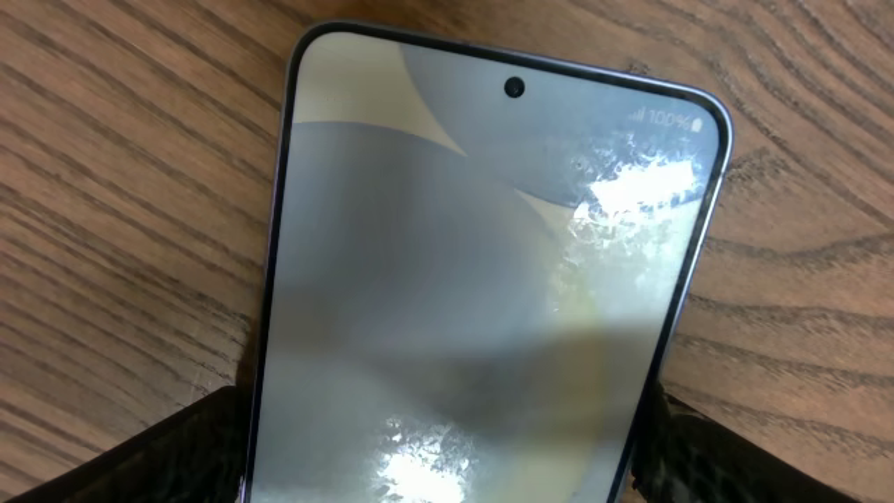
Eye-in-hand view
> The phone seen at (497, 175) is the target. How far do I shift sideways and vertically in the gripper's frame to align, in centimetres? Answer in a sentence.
To line the gripper up with the phone seen at (497, 175) in its own frame, it should move 1.0 centimetres to the right and 4.9 centimetres up.
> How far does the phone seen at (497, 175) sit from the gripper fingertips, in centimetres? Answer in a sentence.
Right now, the phone is 5.0 centimetres from the gripper tips.
